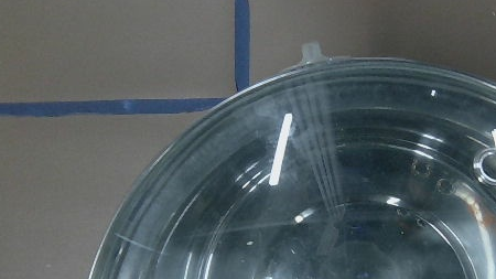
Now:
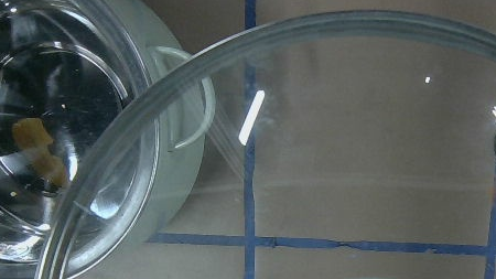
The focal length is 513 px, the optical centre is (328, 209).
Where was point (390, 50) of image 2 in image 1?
out of view
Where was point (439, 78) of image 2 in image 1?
out of view
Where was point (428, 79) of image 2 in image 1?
out of view
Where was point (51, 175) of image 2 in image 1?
out of view
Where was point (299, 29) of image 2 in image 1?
out of view
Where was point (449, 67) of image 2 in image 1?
out of view
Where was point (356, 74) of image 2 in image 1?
out of view
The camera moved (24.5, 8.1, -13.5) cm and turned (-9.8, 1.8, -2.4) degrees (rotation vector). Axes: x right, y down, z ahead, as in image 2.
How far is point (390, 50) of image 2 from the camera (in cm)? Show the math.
Same point in image 1: out of view, so can't triangulate
Depth by eye ≈ 44.7 cm
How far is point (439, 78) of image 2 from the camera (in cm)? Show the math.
Same point in image 1: out of view, so can't triangulate
Depth by eye ≈ 45.5 cm
